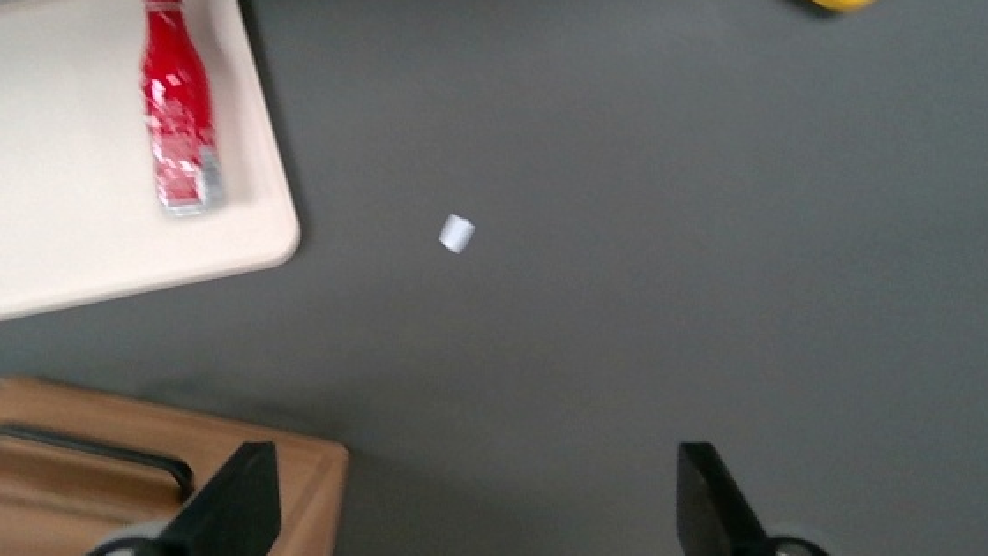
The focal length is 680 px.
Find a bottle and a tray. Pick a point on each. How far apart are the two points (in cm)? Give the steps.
Bottle: pixel (177, 87), depth: about 56.2 cm
Tray: pixel (55, 221), depth: about 61.6 cm
Difference in the image plane: about 17.9 cm
Depth difference = 61.6 - 56.2 = 5.4 cm
Total distance = sqrt(difference in the image plane^2 + depth difference^2) = sqrt(17.9^2 + 5.4^2) = 18.7 cm
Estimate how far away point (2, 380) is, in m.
0.644
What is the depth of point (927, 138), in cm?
59.1
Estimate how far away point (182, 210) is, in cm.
60.6
